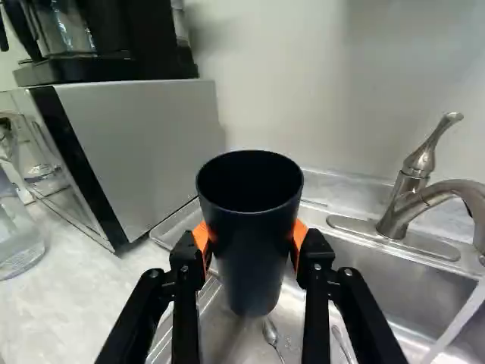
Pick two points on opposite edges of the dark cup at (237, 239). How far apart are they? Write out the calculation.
Physical span ~ 13.1 cm
Edge pixels: (227, 294), (256, 150)
Span in pixels = sqrt((256 - 227)**2 + (294 - 150)**2) = 147 px
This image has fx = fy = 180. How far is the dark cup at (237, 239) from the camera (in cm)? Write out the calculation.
Distance = focal length * physical span / span in pixels = 180 * 13.1 / 147 = 16.0 cm
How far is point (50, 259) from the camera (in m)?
0.38
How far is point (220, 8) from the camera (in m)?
0.45
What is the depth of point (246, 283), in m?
0.14
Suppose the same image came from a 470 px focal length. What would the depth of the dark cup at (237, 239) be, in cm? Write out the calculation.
Distance = focal length * physical span / span in pixels = 470 * 13.1 / 147 = 41.9 cm
